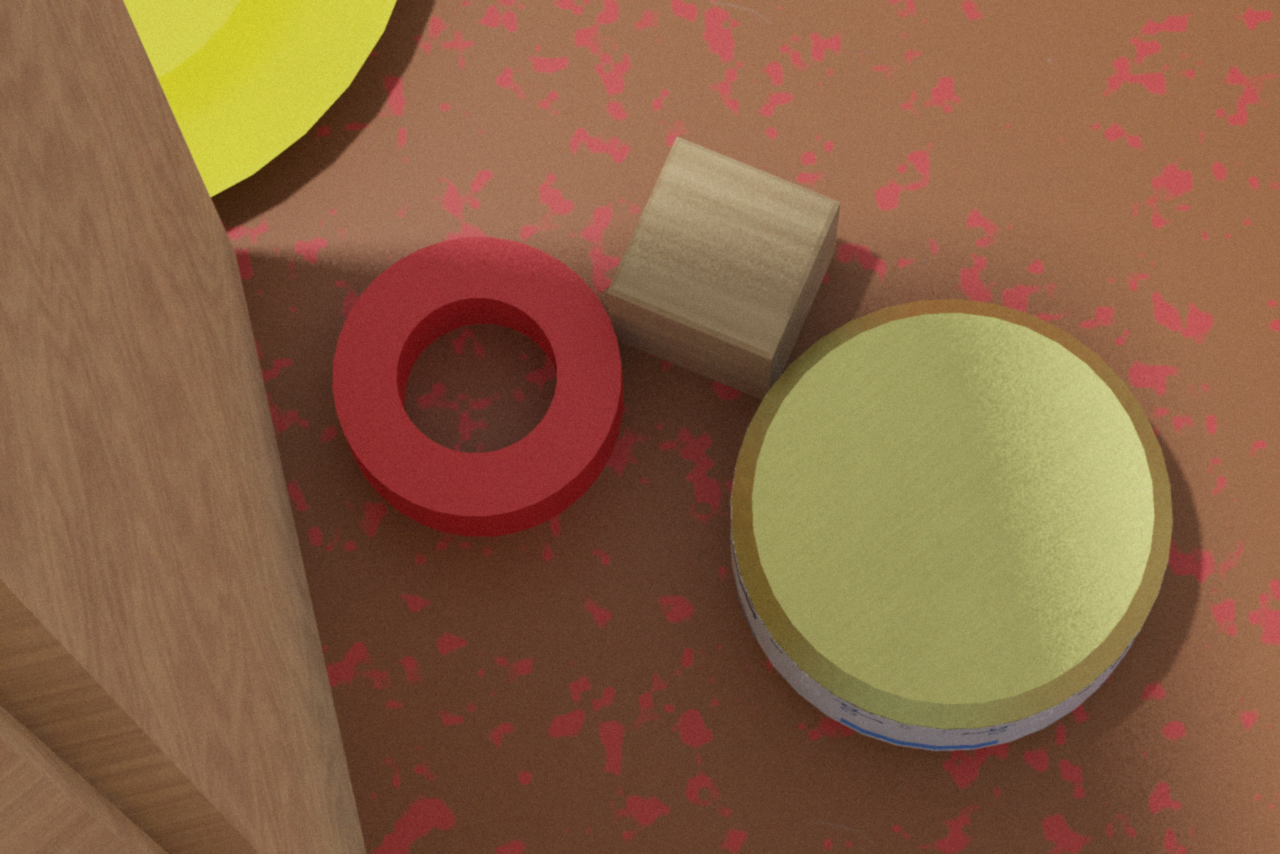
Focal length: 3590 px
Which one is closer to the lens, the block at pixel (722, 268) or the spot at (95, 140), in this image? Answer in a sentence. The spot at (95, 140) is the nearer one.
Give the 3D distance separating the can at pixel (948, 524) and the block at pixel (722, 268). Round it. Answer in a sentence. My estimate is 0.07 metres.
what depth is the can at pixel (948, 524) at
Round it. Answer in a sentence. The camera is 0.69 metres from the can at pixel (948, 524).
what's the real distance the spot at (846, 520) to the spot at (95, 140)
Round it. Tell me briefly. Close to 0.23 metres.
